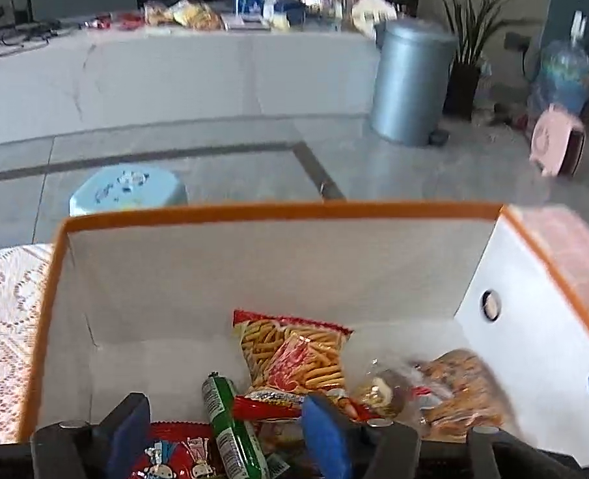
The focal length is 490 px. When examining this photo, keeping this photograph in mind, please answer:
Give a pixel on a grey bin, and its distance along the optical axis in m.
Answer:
[412,81], 1.480 m

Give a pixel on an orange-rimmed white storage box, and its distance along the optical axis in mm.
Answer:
(276, 208), 282 mm

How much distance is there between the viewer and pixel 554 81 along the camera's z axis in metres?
1.978

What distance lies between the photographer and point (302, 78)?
158.5 centimetres

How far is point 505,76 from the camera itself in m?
2.139

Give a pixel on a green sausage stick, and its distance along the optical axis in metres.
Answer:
[233,436], 0.248 metres

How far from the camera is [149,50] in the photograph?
1373 millimetres

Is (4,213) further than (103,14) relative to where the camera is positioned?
No

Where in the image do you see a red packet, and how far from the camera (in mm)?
[165,478], 225 mm

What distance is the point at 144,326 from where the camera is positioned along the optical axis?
0.319m

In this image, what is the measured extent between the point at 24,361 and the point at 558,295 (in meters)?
0.364

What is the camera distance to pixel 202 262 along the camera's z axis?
11.59 inches

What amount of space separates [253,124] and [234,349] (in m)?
1.338

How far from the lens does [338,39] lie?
152.7 cm

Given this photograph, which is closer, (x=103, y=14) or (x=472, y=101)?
(x=103, y=14)

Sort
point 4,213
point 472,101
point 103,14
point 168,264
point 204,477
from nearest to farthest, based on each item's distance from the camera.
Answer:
point 204,477
point 168,264
point 4,213
point 103,14
point 472,101

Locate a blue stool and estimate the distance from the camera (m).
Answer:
[129, 189], 0.956 m

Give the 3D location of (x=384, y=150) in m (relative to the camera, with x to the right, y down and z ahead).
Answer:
(0.298, -0.293, 1.555)

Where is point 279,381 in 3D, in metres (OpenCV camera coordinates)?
(-0.007, 0.079, 0.263)

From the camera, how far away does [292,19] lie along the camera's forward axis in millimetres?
1519

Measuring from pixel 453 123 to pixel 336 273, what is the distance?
1.704 metres

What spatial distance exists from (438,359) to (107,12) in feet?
5.505

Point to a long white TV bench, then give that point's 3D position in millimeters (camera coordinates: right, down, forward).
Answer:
(94, 75), at (-601, -525, 1358)
